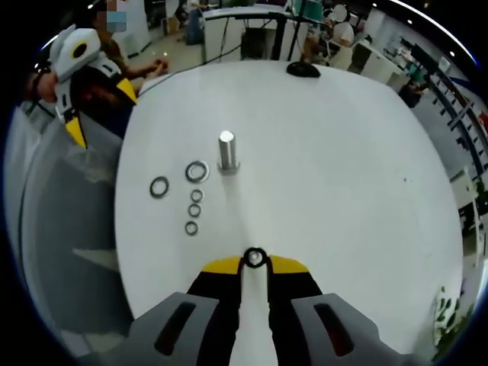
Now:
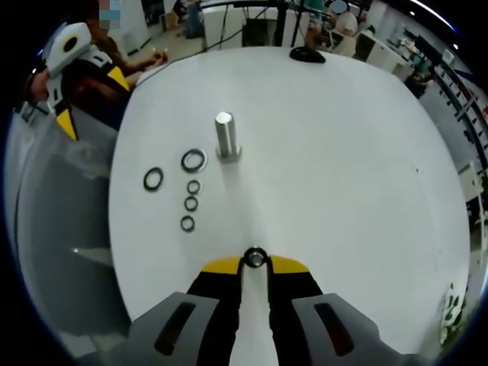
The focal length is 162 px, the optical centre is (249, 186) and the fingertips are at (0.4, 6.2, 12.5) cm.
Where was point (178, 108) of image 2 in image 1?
[181, 121]
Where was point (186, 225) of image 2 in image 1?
[190, 229]
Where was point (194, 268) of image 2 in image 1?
[194, 268]
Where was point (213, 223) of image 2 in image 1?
[214, 228]
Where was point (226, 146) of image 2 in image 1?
[227, 160]
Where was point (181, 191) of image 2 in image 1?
[185, 199]
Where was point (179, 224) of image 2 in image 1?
[183, 229]
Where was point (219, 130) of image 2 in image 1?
[222, 146]
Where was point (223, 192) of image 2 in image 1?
[224, 200]
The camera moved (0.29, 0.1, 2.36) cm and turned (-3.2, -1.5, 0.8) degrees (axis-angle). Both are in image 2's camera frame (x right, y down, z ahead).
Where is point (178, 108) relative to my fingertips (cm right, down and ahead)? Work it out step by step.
In image 1: (181, 121)
Lens distortion: too large to triangulate
Depth ≈ 24.1 cm
Right of the camera ≈ -12.4 cm
Down from the camera ≈ -13.7 cm
Offset = (right, down, depth) − fingertips = (-12.4, -13.7, 24.1) − (0.4, 6.2, 12.5) = (-12.8, -19.9, 11.6) cm
Is that point where the fingertips would close? no
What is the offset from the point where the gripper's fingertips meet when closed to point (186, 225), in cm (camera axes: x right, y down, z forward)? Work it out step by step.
In image 1: (190, 229)
Lens distortion: small
Without the rotation = (190, 229) rotated by (3.2, 1.5, -0.8) degrees = (196, 220)
Disparity in x = 196 − 186 = 10 px
Pixels from centre = 196 − 249 = -53 px
Depth = (focal length × move right − pixels from centre × move ahead) / disparity = (162 × 0.29 − (-53) × 2.36) / 10 = (46.98 − (-125.08)) / 10 = 172.06 / 10 = 17.2 cm
Right of the camera ≈ -7.2 cm
Down from the camera ≈ 4.4 cm
Offset = (right, down, depth) − fingertips = (-7.2, 4.4, 17.2) − (0.4, 6.2, 12.5) = (-7.6, -1.8, 4.7) cm
Is that point where the fingertips would close? no
